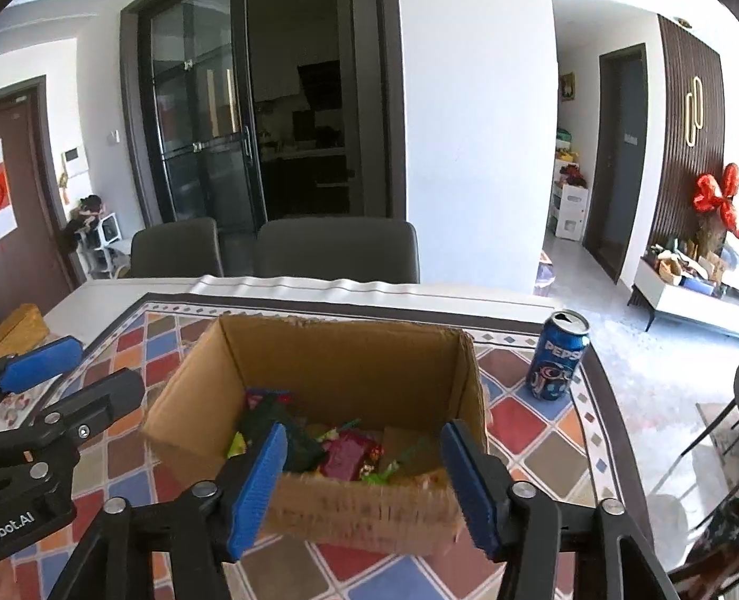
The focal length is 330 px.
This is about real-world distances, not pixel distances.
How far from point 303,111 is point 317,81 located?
37.7cm

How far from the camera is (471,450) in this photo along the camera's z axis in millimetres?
91

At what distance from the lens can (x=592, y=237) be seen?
275.4cm

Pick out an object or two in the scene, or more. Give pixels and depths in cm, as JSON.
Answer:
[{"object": "colourful wrapped snacks", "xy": [343, 452], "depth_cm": 29.7}, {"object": "blue Pepsi can", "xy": [556, 357], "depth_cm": 33.0}, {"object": "open brown cardboard box", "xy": [343, 508], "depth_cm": 16.3}]

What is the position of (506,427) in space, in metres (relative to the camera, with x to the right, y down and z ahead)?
(0.162, 0.145, 0.337)

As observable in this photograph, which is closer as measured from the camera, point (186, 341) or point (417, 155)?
point (186, 341)

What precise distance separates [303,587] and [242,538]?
0.229 m

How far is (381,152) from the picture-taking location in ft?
4.504

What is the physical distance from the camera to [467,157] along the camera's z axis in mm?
1146

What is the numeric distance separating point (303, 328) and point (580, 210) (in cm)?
350.6

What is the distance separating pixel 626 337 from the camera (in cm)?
157.6

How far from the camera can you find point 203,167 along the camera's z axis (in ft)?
4.966

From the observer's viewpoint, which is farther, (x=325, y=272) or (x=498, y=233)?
(x=498, y=233)

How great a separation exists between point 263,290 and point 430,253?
0.897 m

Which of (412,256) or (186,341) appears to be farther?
(412,256)

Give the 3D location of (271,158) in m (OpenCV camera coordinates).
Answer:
(-1.035, -1.546, 3.176)

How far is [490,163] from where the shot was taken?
113.4 cm

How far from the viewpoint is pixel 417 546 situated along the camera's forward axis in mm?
194
